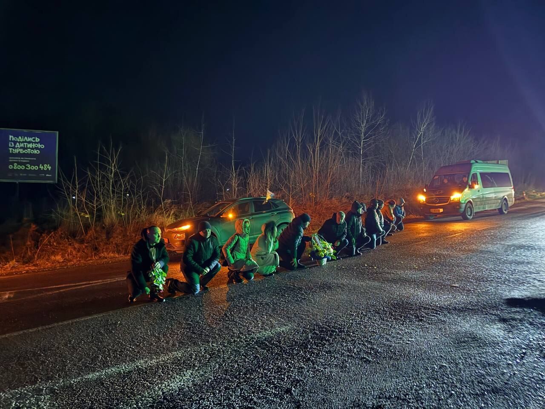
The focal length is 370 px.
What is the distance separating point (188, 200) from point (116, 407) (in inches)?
675

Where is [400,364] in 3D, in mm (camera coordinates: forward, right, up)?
(3678, 1274, -1593)

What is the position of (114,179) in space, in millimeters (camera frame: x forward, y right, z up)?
(14414, -6193, 975)

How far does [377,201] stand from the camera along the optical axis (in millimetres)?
10719

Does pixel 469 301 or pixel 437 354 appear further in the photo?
pixel 469 301

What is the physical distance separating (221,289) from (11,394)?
12.0 feet

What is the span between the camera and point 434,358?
3768mm

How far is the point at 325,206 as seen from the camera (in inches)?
759

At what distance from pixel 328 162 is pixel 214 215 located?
12.0 meters

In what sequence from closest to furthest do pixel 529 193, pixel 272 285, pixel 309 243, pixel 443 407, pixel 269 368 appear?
pixel 443 407
pixel 269 368
pixel 272 285
pixel 309 243
pixel 529 193

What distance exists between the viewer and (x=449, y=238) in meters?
11.5

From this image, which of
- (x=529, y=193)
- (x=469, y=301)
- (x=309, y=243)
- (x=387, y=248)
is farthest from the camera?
(x=529, y=193)

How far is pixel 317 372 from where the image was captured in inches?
139

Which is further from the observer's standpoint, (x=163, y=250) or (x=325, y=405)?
(x=163, y=250)

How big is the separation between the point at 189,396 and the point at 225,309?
2301mm

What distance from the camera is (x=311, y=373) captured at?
3521mm

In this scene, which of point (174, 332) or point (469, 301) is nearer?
point (174, 332)

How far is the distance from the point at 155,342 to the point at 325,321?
85.3 inches

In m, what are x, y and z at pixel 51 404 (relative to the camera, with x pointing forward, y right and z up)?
(3.11, -1.87, -1.69)

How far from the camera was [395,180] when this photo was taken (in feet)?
88.7

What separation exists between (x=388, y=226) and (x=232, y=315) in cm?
796

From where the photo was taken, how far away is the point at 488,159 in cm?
4059

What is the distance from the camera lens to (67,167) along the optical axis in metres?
24.1
